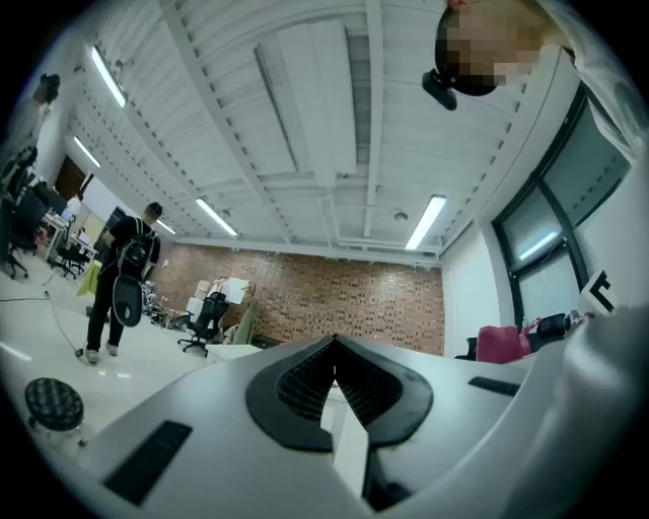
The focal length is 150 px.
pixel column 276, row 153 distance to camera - 68.4in.
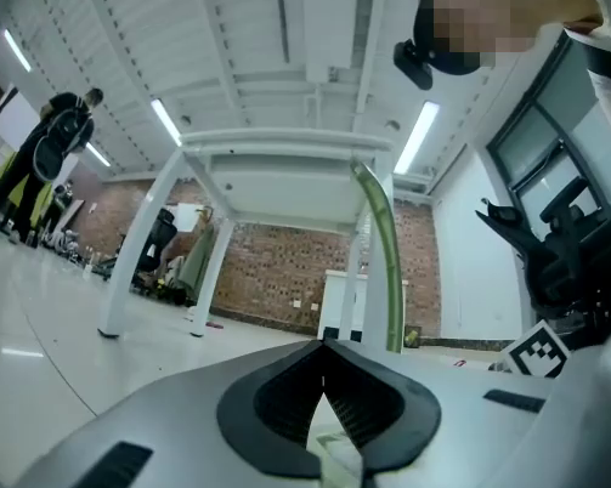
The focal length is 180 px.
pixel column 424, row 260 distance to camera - 99.2in.
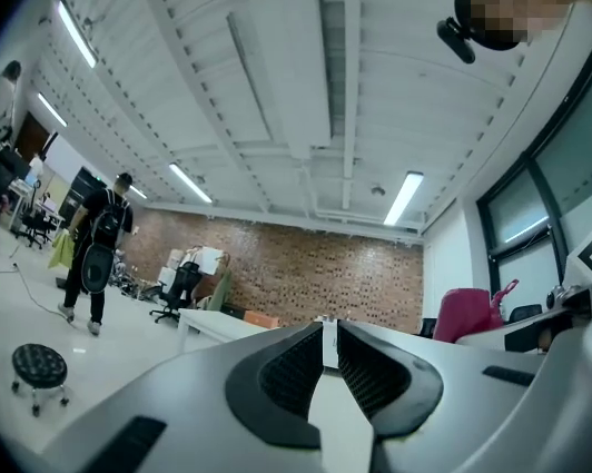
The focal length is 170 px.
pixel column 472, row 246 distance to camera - 51.8in.
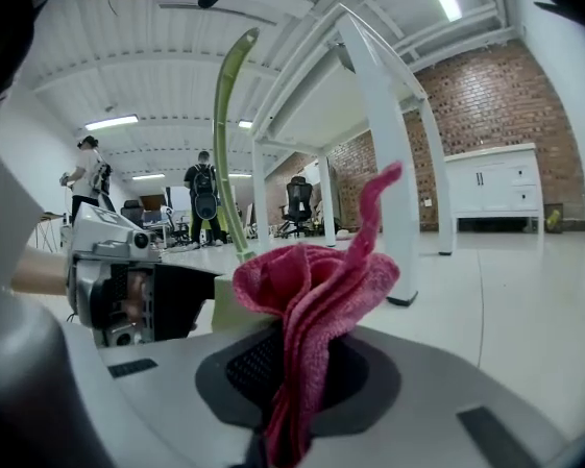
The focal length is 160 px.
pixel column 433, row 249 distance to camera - 23.2in.
